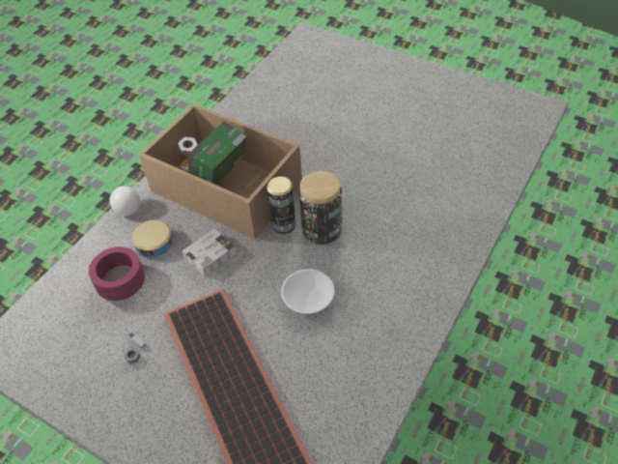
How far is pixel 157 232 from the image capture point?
141.8 cm

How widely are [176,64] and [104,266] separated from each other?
1.874 meters

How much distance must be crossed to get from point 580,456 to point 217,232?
119.5 centimetres

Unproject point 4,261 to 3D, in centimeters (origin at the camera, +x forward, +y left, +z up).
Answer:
(233.1, 109.0, -10.5)

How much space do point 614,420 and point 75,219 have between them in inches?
76.06

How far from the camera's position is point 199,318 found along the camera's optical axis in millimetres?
1294

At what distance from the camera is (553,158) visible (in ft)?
8.338

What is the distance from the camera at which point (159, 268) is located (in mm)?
1399

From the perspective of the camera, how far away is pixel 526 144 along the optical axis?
5.225 ft

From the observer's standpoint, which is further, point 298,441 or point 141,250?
point 141,250

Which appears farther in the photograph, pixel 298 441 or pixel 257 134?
pixel 257 134

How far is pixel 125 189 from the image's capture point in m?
1.462

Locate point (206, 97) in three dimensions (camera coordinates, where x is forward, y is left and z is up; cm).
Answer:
(287.5, 45.4, 59.4)

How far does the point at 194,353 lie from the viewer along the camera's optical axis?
124.4cm

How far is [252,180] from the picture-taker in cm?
155.1

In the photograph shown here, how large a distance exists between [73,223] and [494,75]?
1877 millimetres

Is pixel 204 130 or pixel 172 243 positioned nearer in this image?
pixel 172 243
